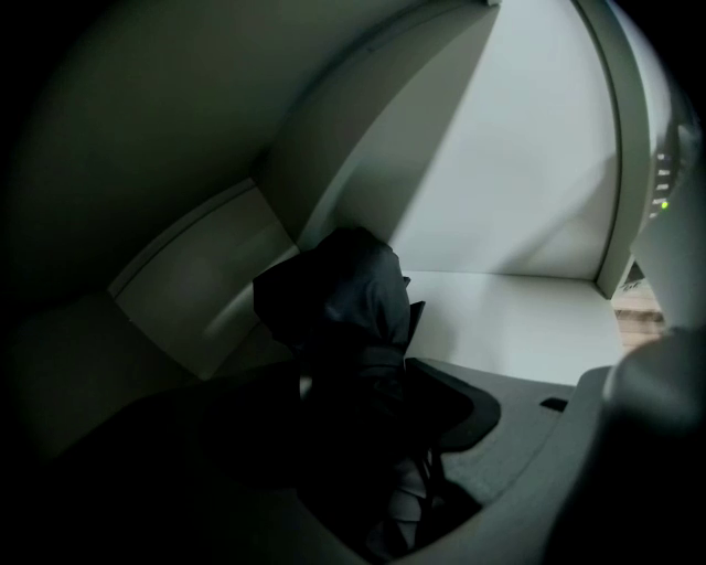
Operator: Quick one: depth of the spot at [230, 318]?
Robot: Roughly 9.3 inches.
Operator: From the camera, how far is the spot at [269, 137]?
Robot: Roughly 5.9 inches.
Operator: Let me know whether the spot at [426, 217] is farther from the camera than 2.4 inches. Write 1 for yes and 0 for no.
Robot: 1
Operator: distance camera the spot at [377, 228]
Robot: Roughly 7.0 inches.
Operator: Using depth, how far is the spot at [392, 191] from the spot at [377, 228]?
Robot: Roughly 1.9 inches.
